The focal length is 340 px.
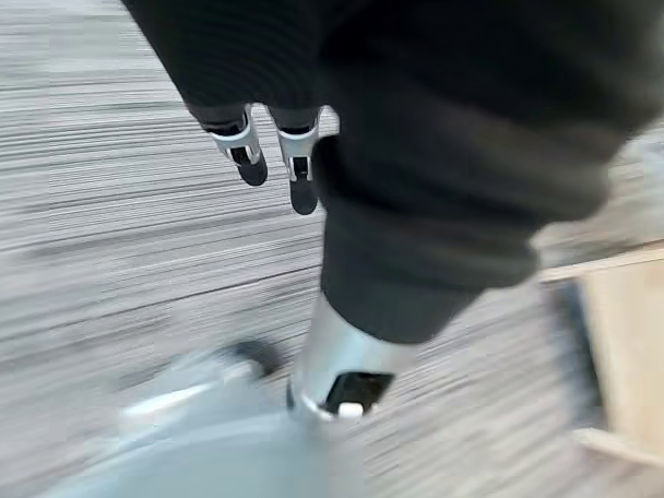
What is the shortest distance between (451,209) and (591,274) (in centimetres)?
77.6

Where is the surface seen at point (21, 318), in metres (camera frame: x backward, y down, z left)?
(-0.452, 0.093, 0.412)

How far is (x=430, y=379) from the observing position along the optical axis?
2.001 feet

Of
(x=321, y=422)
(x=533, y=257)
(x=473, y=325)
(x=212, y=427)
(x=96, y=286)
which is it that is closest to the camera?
(x=533, y=257)

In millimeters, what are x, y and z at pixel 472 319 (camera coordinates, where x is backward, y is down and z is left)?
(-666, 140, -278)

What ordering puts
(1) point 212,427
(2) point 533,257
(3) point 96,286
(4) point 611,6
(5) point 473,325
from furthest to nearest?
(5) point 473,325 > (3) point 96,286 > (1) point 212,427 > (2) point 533,257 > (4) point 611,6

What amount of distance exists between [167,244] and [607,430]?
97.3 cm

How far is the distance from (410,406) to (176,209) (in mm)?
506

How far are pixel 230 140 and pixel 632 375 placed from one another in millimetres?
807

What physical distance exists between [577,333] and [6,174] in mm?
1088

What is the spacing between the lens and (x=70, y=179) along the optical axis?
0.498 metres

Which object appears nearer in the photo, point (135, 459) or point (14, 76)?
point (135, 459)

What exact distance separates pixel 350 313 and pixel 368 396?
1.06 inches

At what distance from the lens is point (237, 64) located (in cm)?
6.8

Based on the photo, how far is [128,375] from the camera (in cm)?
47.4

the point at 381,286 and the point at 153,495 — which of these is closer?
the point at 381,286

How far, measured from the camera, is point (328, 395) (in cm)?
8.8

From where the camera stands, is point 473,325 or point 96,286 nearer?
point 96,286

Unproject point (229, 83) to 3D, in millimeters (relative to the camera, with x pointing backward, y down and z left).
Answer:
(-74, -34, 21)

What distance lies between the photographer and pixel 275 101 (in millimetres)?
76

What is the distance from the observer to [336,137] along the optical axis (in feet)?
0.206

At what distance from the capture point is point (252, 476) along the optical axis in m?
0.121

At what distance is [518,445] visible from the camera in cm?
65.4
